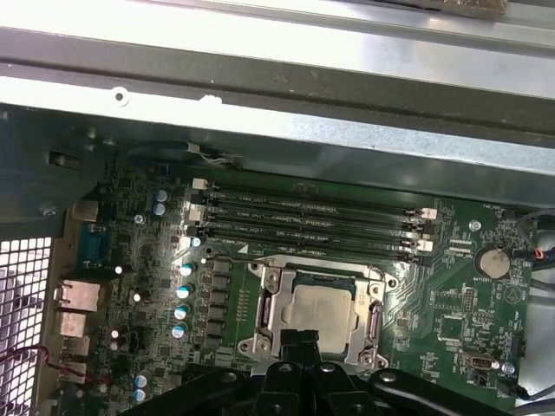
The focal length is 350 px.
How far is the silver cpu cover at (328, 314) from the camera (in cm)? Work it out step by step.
Actual size ≈ 8.2 cm
Endpoints: (258, 306), (380, 321)
Size in pixels = √((380 - 258)² + (321 - 306)²) = 123 px
Depth = focal length · actual size / size in pixels = 350 · 8.2 / 123 = 23.3 cm
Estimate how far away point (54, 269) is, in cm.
19.9
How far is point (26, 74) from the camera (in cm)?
8.5
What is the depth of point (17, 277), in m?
0.173
